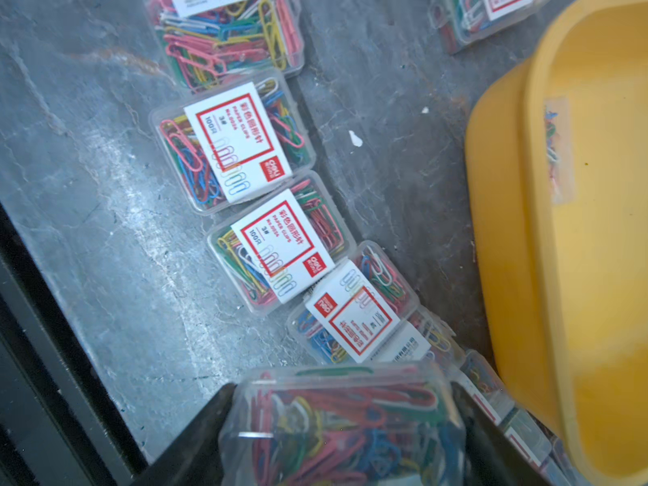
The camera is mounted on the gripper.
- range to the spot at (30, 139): 0.15m
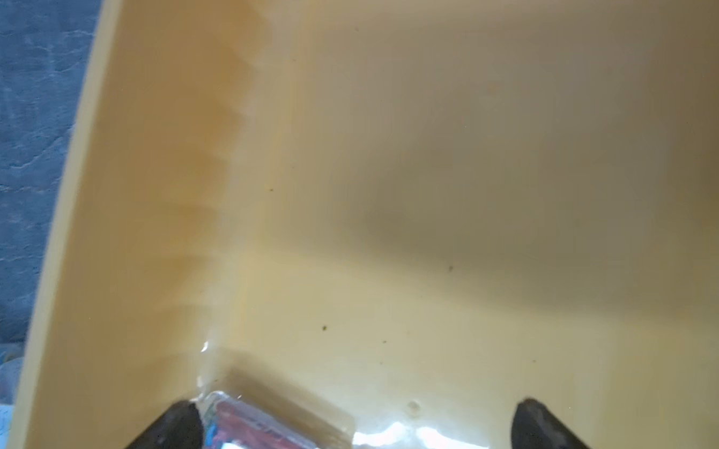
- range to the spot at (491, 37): 0.15m
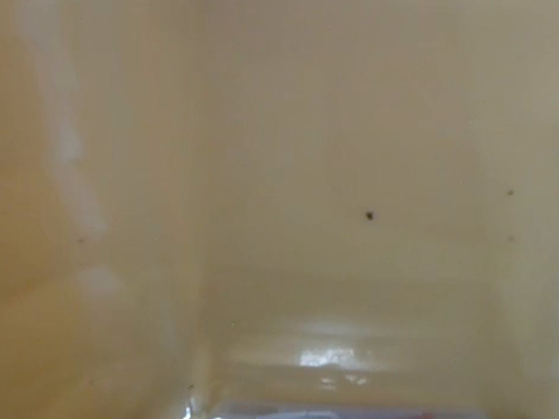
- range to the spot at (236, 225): 0.09m
